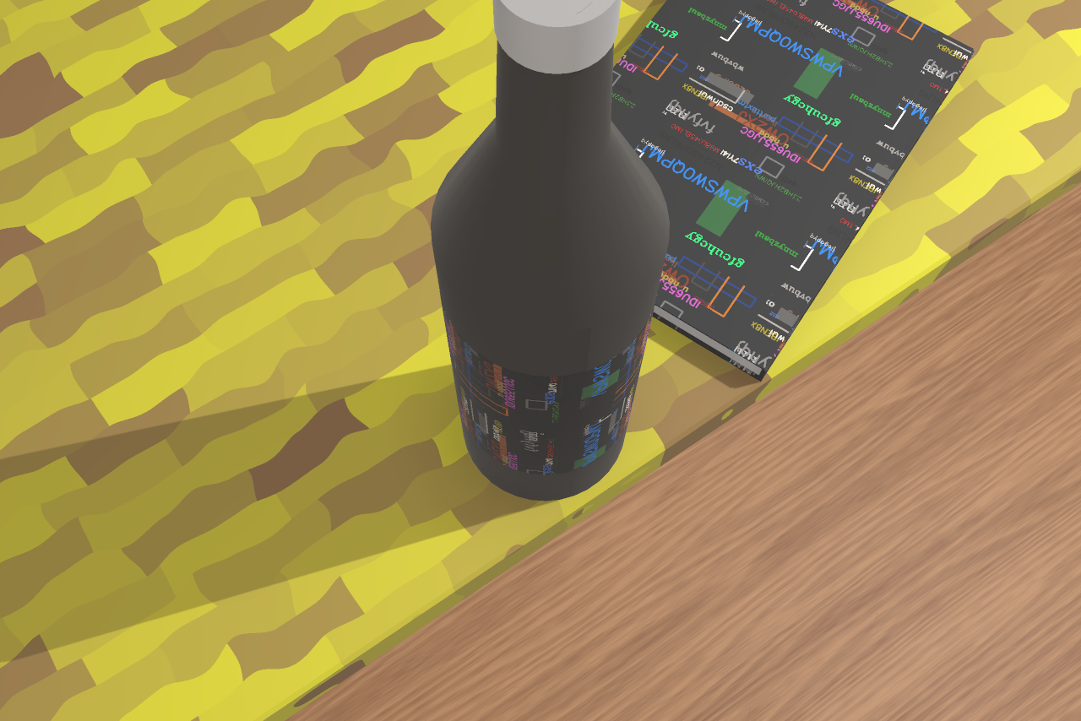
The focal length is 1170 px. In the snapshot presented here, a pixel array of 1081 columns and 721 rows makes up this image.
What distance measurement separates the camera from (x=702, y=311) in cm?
55.1

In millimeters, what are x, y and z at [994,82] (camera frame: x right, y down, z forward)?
(240, -147, 620)

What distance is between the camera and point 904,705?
1.350 metres

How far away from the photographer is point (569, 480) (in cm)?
50.6

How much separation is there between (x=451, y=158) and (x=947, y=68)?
26.0 centimetres

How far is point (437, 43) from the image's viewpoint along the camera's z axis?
0.627 metres

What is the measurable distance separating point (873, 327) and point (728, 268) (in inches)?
40.74

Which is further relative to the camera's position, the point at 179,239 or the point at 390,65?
the point at 390,65

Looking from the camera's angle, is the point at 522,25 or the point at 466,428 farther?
the point at 466,428

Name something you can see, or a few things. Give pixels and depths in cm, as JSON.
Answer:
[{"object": "book", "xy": [772, 149], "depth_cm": 58.6}]

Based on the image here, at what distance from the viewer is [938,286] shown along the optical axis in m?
1.559

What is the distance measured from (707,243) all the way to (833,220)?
63mm

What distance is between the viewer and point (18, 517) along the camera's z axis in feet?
1.723

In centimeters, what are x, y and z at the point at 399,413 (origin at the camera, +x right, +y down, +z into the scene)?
(-6.5, 2.5, 54.5)

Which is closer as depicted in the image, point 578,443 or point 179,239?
point 578,443

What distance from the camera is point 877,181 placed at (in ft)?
1.900

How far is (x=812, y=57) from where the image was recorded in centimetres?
60.8

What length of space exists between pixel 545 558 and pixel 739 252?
90.3 cm
